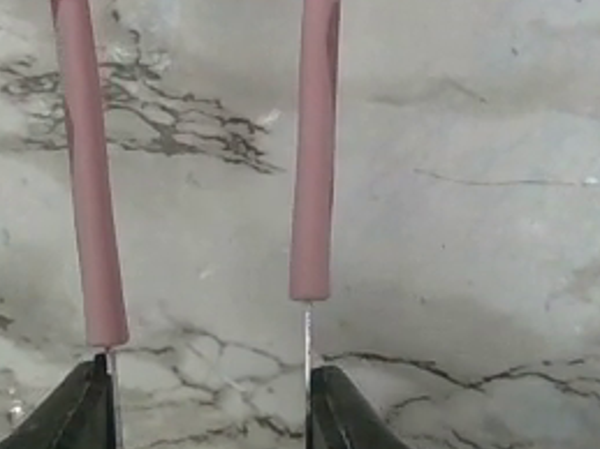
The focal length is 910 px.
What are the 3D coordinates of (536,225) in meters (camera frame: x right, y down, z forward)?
(0.054, 0.000, 0.210)

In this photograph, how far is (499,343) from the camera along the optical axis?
21.1cm

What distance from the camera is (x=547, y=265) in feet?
0.688

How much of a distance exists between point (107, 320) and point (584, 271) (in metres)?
0.117

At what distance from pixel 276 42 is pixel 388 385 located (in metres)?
0.085

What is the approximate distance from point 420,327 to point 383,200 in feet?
0.101

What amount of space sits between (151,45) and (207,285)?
59 mm

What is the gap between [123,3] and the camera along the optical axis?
22.0 cm

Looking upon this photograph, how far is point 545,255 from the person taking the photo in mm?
210

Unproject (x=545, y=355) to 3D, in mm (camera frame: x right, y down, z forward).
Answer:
(56, 30, 210)

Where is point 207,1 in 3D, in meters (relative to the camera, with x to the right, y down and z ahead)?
(-0.022, -0.053, 0.217)

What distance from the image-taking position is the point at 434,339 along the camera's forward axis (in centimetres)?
21.3

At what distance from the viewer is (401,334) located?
0.700ft

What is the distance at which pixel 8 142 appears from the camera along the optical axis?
0.733 ft

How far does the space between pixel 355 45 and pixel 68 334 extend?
9.9 centimetres

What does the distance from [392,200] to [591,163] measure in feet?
0.148

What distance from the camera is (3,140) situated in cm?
22.4

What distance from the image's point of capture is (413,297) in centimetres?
21.3
